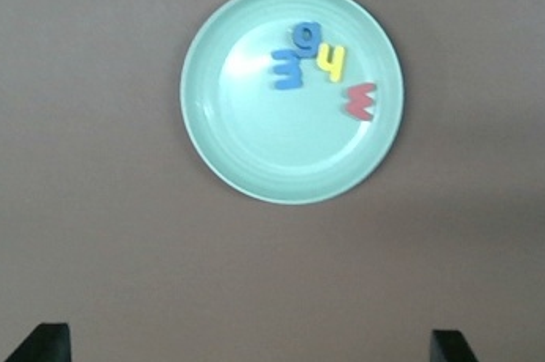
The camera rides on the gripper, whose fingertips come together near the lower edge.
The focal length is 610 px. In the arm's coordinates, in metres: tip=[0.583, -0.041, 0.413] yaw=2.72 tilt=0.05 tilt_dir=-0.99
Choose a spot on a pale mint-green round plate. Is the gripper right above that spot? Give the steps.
Pale mint-green round plate: at (296, 145)
Spot straight below the gripper: (299, 169)
Gap right in the image ≈ -0.002 m
Gap up in the image ≈ 0.022 m
Image right, in the arm's axes = (cos(yaw), sin(yaw)) = (cos(2.72), sin(2.72)) = (-0.912, 0.409)
Image up, in the arm's axes = (-sin(yaw), cos(yaw)) = (-0.409, -0.912)
Move = gap right × image right + gap up × image up = -0.002 × (-0.912, 0.409) + 0.022 × (-0.409, -0.912) = (-0.007, -0.021) m
Target = tip + move = (0.583, -0.041) + (-0.007, -0.021) = (0.576, -0.062) m
Length of the move = √((-0.007)² + (-0.021)²) = 0.022 m
Lined up (within 0.02 m)? 0.022 ≥ 0.02, so no
